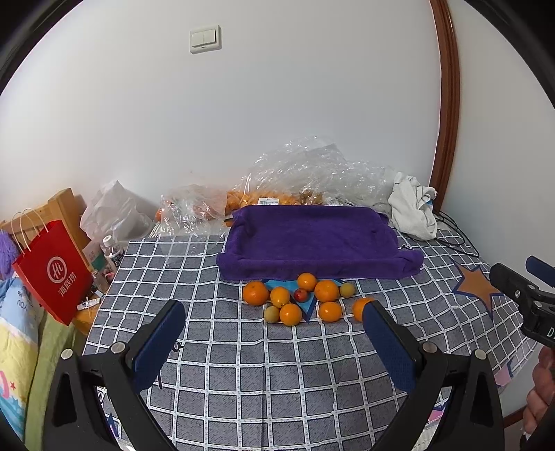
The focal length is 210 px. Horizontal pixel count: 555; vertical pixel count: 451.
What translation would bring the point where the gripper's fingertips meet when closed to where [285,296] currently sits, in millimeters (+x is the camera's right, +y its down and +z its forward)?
(17, 50, 189)

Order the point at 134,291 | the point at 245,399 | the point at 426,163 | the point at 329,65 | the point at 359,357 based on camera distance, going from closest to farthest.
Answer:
the point at 245,399 < the point at 359,357 < the point at 134,291 < the point at 329,65 < the point at 426,163

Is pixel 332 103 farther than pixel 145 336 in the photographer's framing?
Yes

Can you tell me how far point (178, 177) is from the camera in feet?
2.022

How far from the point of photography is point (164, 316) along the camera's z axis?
8.5 cm

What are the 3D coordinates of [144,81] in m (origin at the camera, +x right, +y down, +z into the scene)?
(-0.396, -0.489, 0.422)

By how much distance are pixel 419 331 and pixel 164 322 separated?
0.353 m

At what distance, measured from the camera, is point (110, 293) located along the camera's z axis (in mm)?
337

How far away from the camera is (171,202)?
1.614 ft

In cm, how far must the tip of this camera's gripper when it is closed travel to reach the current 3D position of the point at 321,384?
18.6

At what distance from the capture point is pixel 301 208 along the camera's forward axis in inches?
20.64

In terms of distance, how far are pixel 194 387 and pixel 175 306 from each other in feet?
0.689

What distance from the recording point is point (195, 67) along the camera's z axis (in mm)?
428

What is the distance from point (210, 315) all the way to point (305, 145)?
0.519 meters

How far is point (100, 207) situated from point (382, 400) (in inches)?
29.06

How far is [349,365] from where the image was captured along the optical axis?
242 millimetres

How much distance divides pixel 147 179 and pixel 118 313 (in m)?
0.484

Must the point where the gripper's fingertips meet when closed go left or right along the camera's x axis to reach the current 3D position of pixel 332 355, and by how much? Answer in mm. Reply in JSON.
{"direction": "right", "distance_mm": 82}

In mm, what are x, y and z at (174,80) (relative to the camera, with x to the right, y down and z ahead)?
(-291, -468, 442)

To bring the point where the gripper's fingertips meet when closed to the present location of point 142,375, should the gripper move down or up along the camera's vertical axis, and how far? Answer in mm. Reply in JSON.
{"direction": "down", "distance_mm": 17}

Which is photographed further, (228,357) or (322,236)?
(322,236)

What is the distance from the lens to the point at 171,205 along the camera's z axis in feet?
1.596

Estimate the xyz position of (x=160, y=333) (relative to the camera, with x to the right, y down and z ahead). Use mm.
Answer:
(-49, 41, 78)

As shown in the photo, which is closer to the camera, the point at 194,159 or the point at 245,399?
the point at 245,399

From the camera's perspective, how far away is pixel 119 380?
0.149ft

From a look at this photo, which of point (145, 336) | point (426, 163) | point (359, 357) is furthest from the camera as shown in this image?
point (426, 163)

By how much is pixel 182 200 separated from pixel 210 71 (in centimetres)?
38.1
